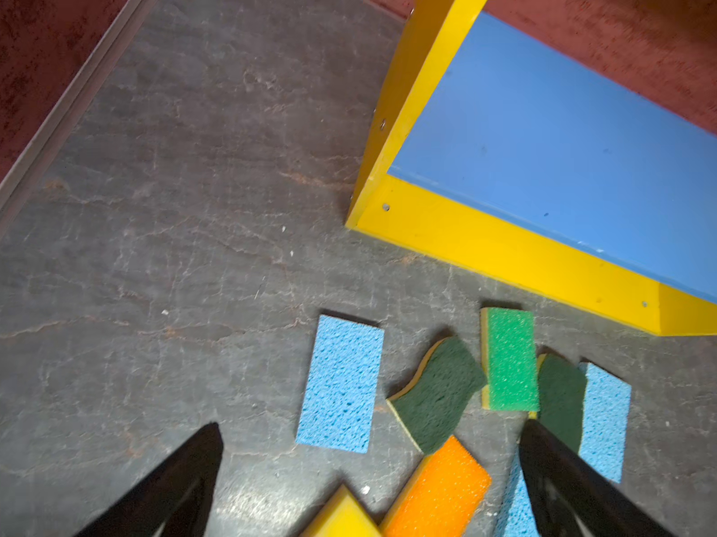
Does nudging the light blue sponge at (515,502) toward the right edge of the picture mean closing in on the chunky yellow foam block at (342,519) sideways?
No
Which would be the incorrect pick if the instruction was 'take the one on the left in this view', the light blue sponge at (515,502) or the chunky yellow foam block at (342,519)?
The light blue sponge
